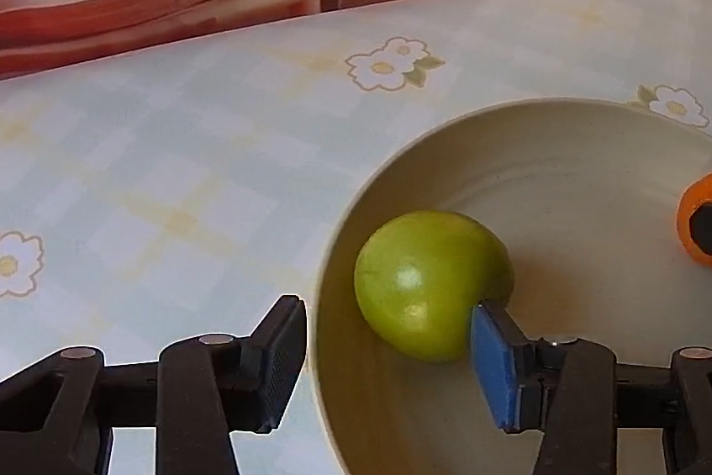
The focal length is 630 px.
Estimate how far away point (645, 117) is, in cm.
24.0
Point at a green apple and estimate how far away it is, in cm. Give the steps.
Pixel: (427, 267)
Endpoints: (384, 339), (474, 220)
Apparent size = √((474 − 384)² + (339 − 220)²) = 149 px
Actual size ≈ 4.4 cm
Distance from the camera = focal length × actual size ÷ apparent size = 630 × 4.4 ÷ 149 = 18.6 cm
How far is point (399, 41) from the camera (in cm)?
31.3
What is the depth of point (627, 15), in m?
0.338
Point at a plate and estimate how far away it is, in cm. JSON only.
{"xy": [576, 183], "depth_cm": 24.1}
